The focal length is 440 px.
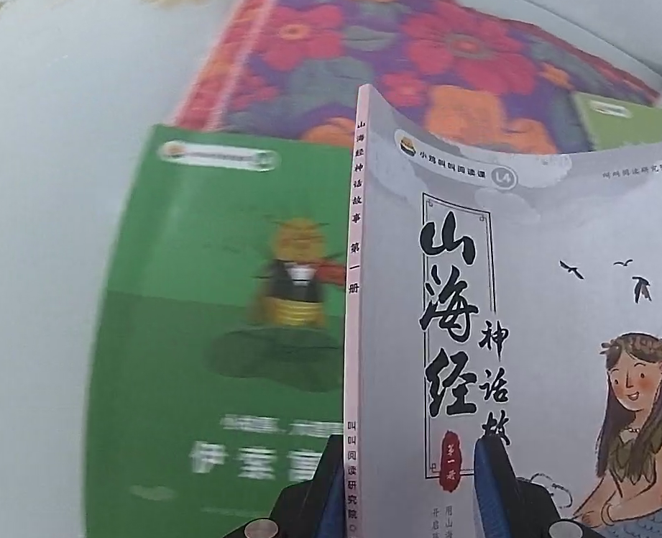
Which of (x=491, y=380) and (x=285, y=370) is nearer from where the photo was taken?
(x=491, y=380)

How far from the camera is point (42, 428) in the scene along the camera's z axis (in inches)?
5.99

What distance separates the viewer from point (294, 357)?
0.170 meters

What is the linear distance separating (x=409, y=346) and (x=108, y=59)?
0.846 feet

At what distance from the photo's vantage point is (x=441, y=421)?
0.378 feet

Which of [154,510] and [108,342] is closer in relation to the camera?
[154,510]

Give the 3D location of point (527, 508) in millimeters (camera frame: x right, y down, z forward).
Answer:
(39, 48, 74)

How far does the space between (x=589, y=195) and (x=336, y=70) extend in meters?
0.153

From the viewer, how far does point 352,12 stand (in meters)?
0.258

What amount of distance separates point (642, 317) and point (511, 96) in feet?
0.578

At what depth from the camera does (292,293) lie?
0.179 meters

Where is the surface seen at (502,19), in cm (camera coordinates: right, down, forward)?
(12.6, -20.8, 29.9)

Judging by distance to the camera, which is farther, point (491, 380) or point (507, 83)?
point (507, 83)

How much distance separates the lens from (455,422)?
11.6 centimetres

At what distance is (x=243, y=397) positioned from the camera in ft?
0.529

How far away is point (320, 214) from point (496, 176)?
7.8 centimetres

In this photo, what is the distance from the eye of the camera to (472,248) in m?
0.136

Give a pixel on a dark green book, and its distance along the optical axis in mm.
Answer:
(218, 322), 170 mm

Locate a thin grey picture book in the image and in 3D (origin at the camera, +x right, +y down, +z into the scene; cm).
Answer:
[563,301], at (7.6, 0.9, 13.2)
